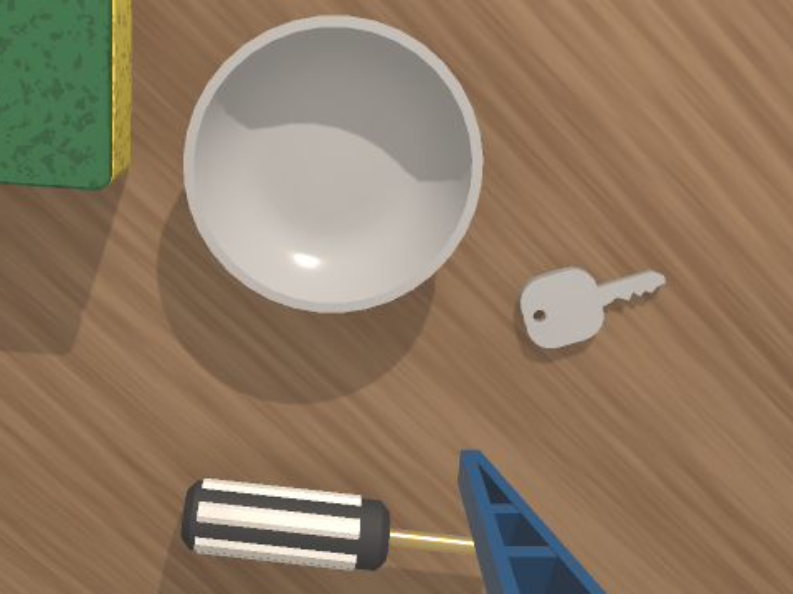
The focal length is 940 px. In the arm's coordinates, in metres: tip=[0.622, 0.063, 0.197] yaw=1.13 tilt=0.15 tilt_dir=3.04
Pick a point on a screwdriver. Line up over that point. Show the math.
Screwdriver: pixel (299, 527)
Spot straight below the gripper: (276, 236)
Gap right in the picture ≈ 0.008 m
Gap up in the picture ≈ -0.090 m
Picture right, in the arm's axes = (cos(yaw), sin(yaw)) = (cos(1.13), sin(1.13)) = (0.427, 0.904)
Picture up, in the arm's axes = (-sin(yaw), cos(yaw)) = (-0.904, 0.427)
Move = gap right × picture right + gap up × picture up = 0.008 × (0.427, 0.904) + (-0.090) × (-0.904, 0.427) = (0.085, -0.031) m
New position = tip + move = (0.622, 0.063) + (0.085, -0.031) = (0.707, 0.032) m
Distance to move = √(0.085² + (-0.031)²) = 0.090 m
Lined up already (within 0.02 m)? 0.090 ≥ 0.02, so no
